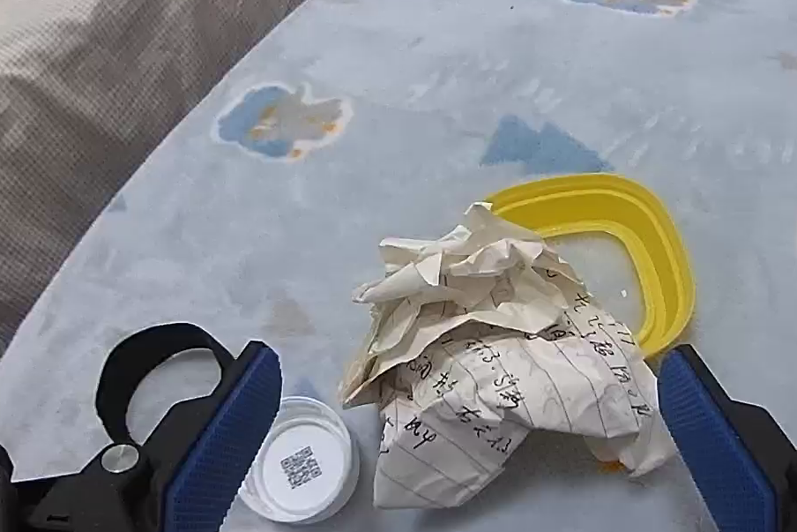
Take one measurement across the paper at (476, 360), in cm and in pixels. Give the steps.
True size ~ 7.6 cm
Opposite edges: (342, 397), (620, 322)
Size in the image = sqrt((620 - 342)**2 + (397 - 322)**2) = 288 px
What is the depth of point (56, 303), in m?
0.208
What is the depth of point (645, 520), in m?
0.124
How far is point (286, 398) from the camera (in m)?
0.157
